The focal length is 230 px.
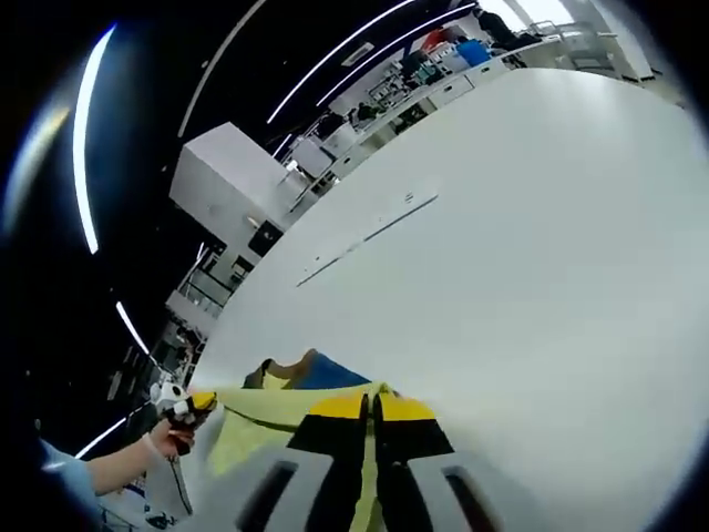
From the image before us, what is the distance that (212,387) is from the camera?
51.5cm

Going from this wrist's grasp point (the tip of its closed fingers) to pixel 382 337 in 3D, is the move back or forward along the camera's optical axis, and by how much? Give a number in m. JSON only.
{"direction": "forward", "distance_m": 0.052}

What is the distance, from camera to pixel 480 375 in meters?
0.106

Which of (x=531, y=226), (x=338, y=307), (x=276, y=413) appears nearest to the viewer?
(x=531, y=226)

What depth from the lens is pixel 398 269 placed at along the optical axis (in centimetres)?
22.1

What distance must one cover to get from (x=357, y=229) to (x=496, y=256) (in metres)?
0.258

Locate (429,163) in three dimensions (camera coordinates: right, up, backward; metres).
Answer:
(0.101, 0.194, -0.336)

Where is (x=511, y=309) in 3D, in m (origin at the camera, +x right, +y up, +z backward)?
(0.082, -0.015, -0.115)

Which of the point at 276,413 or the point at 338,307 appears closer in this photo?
the point at 276,413

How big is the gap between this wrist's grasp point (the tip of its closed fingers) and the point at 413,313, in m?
0.060

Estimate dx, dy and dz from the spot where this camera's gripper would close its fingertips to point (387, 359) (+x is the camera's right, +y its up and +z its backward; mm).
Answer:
(3, 0, -34)

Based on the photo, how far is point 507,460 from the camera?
6.6 centimetres

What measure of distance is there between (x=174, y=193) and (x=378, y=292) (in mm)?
3569

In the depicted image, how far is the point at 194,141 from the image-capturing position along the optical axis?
187.3cm

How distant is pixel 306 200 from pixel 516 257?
2.795 metres

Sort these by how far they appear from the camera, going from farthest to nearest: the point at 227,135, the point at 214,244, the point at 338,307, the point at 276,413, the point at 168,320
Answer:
the point at 168,320
the point at 214,244
the point at 227,135
the point at 338,307
the point at 276,413

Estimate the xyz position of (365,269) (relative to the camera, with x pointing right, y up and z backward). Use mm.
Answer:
(-2, 15, -271)

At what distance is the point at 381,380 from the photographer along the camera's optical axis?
0.152m

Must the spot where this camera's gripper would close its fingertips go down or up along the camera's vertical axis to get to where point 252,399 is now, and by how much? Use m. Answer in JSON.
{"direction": "down", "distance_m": 0.073}

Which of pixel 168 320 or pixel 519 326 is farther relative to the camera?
pixel 168 320

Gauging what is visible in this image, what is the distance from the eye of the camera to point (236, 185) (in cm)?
223.3

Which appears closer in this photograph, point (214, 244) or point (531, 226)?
point (531, 226)

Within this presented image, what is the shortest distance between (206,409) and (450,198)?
0.474 meters

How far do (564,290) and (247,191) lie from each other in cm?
289.6

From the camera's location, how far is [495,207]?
17.0 cm

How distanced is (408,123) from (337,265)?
4588 mm

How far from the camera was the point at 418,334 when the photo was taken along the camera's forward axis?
15.7cm
